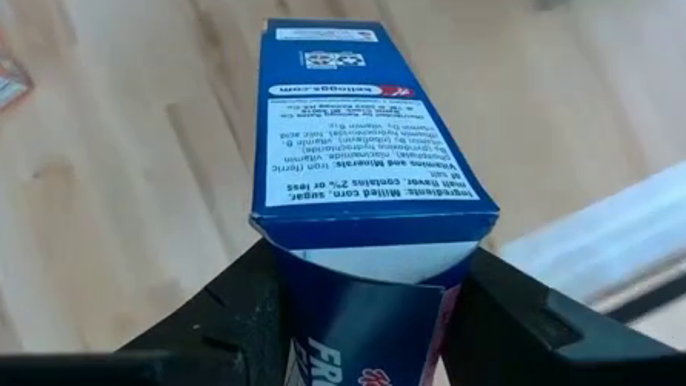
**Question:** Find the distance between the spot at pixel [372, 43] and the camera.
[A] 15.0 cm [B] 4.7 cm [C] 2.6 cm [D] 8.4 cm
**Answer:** A

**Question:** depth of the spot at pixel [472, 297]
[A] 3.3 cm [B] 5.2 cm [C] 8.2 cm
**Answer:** C

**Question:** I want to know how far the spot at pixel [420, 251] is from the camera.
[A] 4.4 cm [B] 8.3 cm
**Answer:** B

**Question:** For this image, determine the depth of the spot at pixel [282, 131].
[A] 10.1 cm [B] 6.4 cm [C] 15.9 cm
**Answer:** A

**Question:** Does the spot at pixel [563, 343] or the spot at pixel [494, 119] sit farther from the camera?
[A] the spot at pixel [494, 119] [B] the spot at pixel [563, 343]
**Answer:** A

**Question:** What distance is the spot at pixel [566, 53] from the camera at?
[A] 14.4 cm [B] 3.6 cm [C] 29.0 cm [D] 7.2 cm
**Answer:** C

